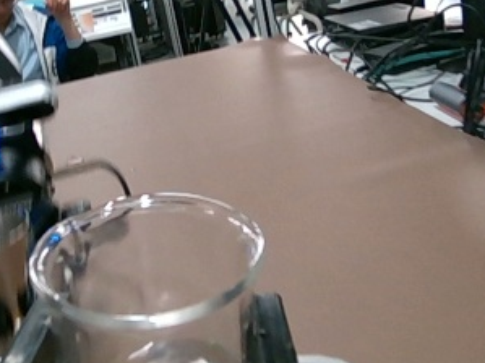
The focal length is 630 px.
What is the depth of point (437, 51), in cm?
108.4
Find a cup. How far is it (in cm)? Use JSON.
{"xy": [145, 277], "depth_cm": 16.7}
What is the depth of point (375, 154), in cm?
75.0
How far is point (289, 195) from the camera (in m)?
0.693
